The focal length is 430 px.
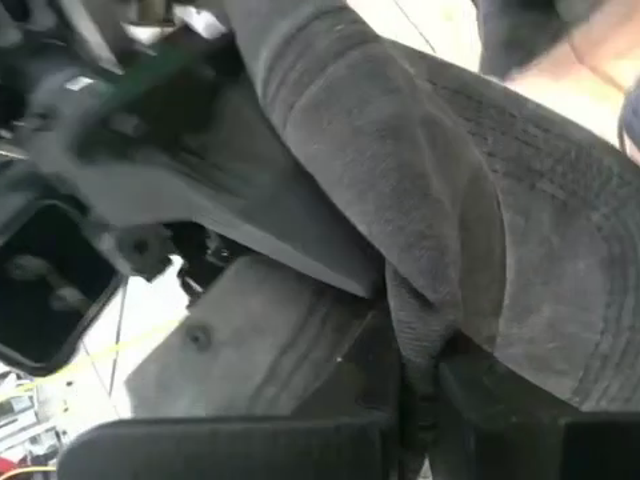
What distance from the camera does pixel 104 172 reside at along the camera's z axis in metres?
0.110

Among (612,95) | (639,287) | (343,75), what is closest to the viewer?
(343,75)

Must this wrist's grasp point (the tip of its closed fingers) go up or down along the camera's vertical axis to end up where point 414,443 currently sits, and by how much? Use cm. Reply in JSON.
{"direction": "down", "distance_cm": 2.0}

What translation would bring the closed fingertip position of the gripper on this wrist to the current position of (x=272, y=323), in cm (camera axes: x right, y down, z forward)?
(-3.3, 0.3, 1.3)

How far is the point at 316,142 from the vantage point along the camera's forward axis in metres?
0.099

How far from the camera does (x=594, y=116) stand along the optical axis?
265 mm

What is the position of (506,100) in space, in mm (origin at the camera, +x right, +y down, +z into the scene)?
(54, -40, 121)

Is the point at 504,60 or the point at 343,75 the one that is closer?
the point at 343,75

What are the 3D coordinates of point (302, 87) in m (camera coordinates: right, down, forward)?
(-0.004, -0.035, 0.100)

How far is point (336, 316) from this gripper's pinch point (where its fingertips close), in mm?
17

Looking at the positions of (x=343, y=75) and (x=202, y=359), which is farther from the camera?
(x=202, y=359)

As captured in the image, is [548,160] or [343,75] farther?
[548,160]

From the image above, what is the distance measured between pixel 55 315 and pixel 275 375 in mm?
85

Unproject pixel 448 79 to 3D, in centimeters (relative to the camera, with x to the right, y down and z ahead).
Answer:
(3.7, -4.6, 12.0)

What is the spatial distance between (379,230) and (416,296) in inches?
0.64

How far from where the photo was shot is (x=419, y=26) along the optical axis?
13.56 inches

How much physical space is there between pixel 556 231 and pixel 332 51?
0.083 metres

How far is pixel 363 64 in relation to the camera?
9.7cm

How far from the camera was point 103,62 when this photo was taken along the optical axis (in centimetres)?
12.3

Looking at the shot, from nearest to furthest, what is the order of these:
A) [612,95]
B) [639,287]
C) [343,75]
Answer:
[343,75]
[639,287]
[612,95]

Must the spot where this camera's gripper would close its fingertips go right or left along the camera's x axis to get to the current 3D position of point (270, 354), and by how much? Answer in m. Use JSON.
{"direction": "left", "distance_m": 0.033}

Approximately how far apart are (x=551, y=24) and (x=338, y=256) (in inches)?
6.82

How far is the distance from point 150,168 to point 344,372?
0.072 metres

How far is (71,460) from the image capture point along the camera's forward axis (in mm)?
38

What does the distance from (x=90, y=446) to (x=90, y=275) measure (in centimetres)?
13.5

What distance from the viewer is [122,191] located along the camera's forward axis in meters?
0.115

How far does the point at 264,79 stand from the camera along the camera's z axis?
0.103 m
